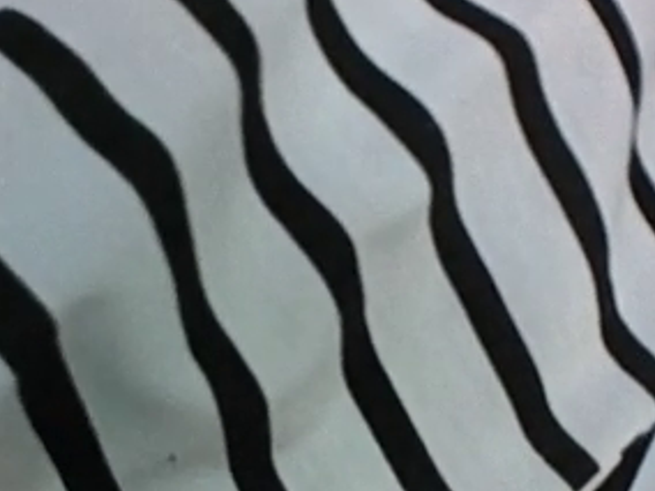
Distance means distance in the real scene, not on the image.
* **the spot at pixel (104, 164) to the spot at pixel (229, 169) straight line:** 15 mm
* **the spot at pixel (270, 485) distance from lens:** 90 mm
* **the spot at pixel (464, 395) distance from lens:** 98 mm
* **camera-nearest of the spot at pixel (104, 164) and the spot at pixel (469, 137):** the spot at pixel (104, 164)
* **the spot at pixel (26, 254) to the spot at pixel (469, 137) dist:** 57 mm
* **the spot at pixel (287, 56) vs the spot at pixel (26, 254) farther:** the spot at pixel (287, 56)
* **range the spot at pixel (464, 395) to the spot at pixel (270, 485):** 27 mm
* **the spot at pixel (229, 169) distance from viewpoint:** 83 mm
